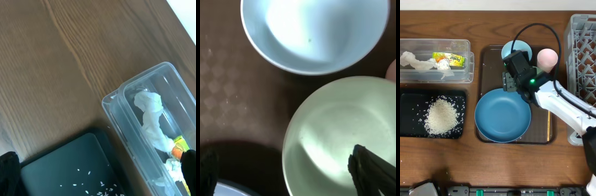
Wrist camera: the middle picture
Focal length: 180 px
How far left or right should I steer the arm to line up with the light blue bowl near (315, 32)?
right: 3.5 centimeters
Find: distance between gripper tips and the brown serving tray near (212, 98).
about 12.2 centimeters
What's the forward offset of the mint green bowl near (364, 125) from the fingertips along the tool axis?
about 7.1 centimeters
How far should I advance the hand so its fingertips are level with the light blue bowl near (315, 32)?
about 12.5 centimeters
